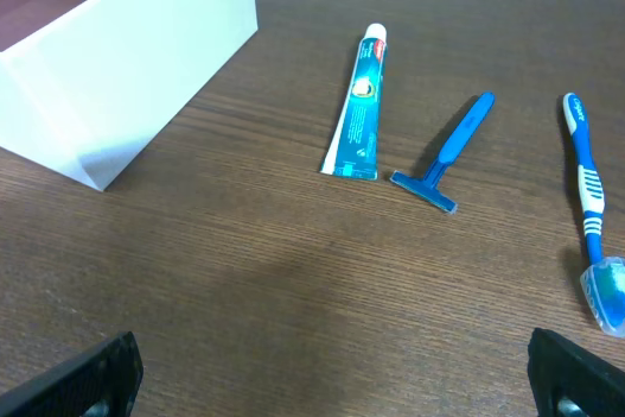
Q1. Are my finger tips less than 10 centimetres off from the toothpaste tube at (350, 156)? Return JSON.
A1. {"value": false}

